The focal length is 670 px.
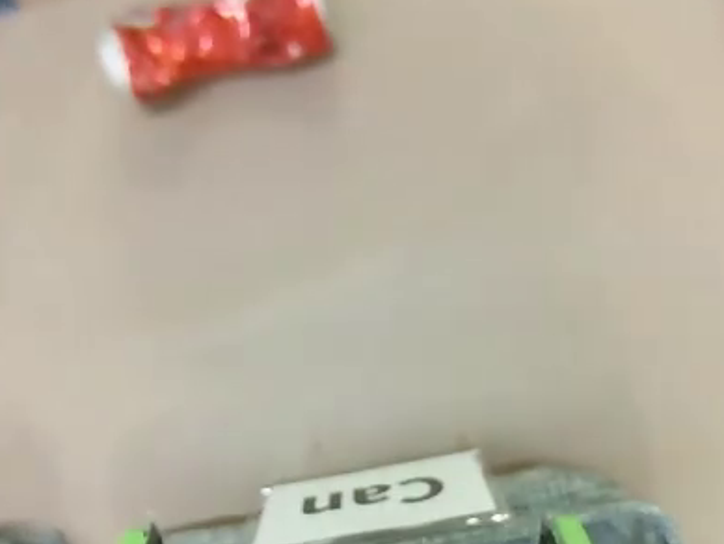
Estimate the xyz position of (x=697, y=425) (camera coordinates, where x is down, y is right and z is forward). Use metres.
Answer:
(0.083, 0.192, 0.345)

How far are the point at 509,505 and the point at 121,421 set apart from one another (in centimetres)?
21.5

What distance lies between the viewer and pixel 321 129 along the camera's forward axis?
0.380m

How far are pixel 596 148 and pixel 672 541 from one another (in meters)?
0.220

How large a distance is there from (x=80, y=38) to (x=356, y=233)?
0.225m

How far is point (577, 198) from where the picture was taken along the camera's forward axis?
36.8 centimetres

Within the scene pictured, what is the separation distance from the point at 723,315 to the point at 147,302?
0.331 m

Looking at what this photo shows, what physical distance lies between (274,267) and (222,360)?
0.058 meters

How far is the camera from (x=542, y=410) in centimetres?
35.0

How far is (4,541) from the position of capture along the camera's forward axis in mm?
333

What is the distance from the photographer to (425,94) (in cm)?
38.1

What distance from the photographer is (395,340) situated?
359 millimetres

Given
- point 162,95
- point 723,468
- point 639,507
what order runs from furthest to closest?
point 162,95 > point 723,468 > point 639,507

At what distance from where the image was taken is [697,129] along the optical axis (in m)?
0.373

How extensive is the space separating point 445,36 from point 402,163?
86 mm

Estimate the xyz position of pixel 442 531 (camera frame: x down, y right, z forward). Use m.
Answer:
(0.108, 0.034, 0.266)

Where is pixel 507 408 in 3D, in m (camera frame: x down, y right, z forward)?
(0.072, 0.078, 0.351)

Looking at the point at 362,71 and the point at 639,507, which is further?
the point at 362,71

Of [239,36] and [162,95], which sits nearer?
[239,36]

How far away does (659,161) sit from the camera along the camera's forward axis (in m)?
0.370

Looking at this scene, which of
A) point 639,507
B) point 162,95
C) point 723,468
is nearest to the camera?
point 639,507

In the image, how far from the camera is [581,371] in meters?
0.353

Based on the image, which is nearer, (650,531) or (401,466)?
(650,531)
